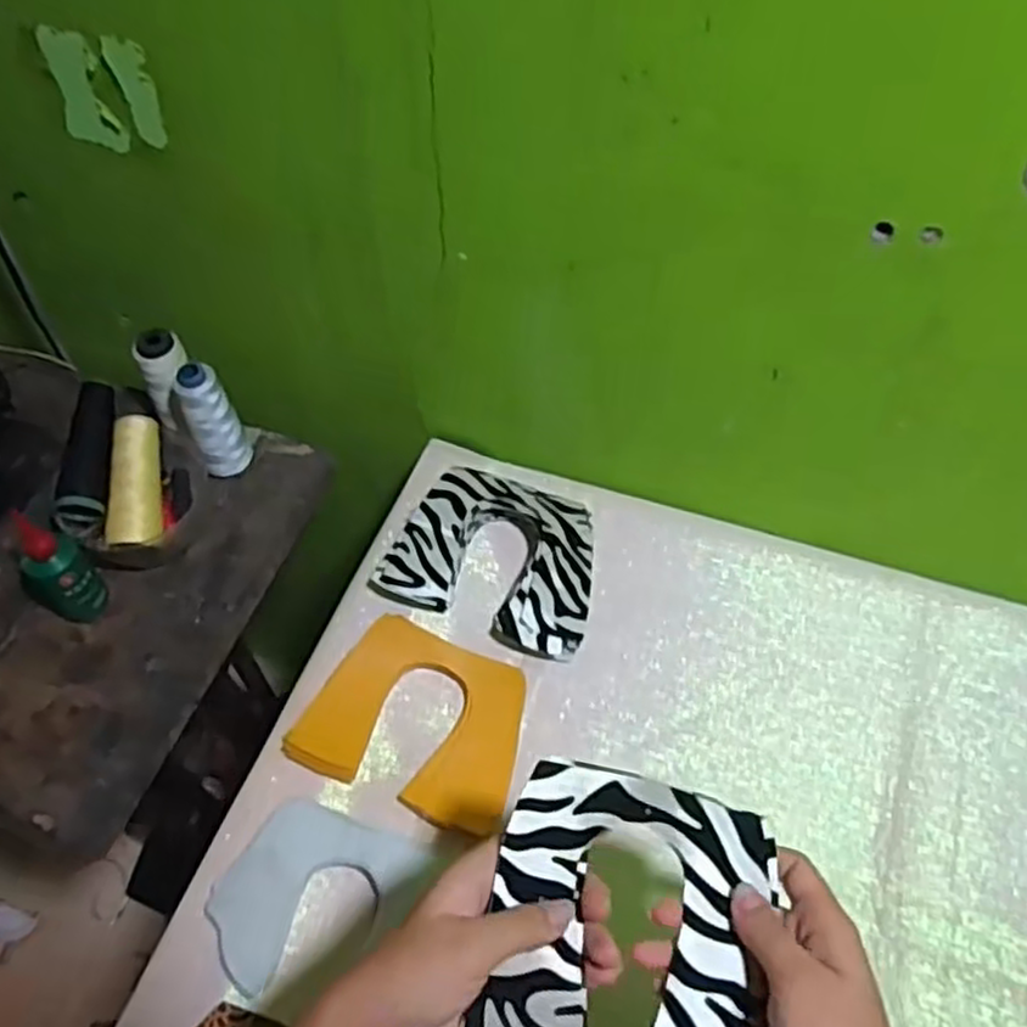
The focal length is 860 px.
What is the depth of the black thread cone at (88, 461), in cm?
70.1
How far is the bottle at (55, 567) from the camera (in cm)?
66.6
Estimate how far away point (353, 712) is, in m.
0.617
